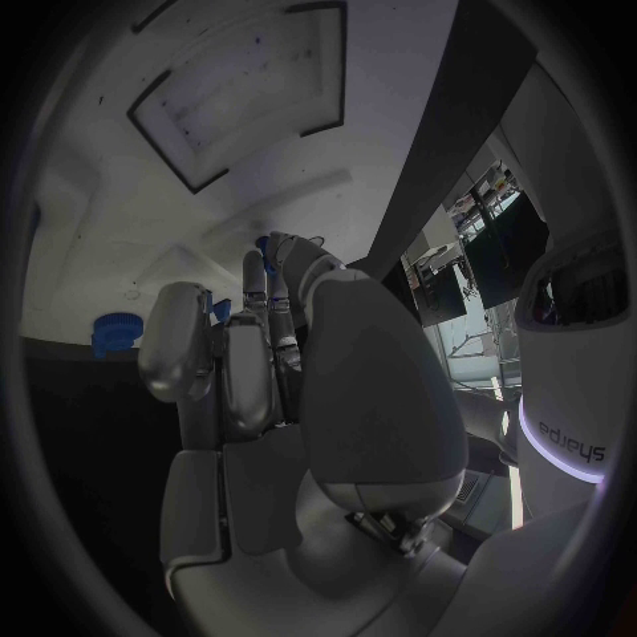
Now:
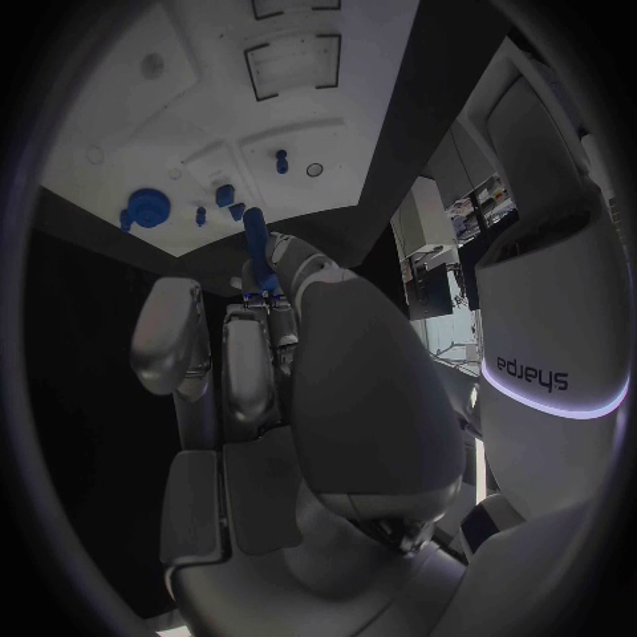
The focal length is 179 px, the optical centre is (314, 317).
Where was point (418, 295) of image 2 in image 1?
[428, 301]
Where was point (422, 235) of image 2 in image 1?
[426, 243]
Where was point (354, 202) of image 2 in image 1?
[364, 254]
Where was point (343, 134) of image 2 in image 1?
[349, 192]
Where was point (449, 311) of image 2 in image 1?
[461, 311]
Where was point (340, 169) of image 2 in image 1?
[346, 231]
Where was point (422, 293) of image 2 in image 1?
[432, 299]
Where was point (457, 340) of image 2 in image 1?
[471, 332]
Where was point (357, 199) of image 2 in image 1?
[367, 251]
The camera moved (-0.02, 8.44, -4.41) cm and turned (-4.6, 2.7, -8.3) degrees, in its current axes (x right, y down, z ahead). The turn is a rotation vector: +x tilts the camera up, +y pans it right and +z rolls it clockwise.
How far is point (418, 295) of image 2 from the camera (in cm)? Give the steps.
Match in image 1: (428, 301)
Lens distortion: too large to triangulate
Depth: about 158.6 cm
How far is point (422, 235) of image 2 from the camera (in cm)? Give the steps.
Match in image 1: (426, 243)
Lens distortion: too large to triangulate
Depth: about 128.0 cm
